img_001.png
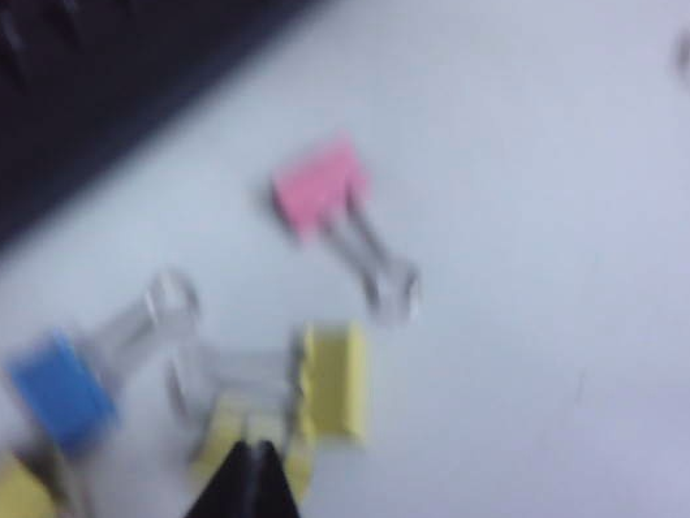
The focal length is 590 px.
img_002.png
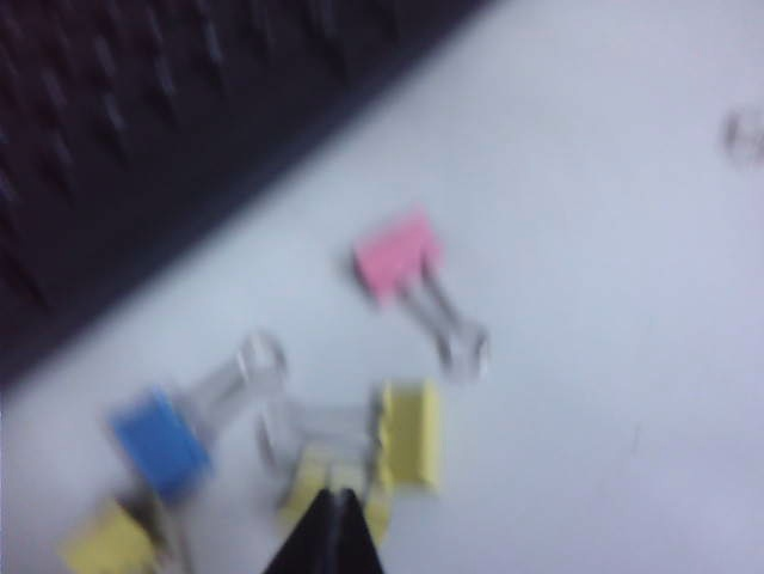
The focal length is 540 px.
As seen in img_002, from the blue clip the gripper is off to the right.
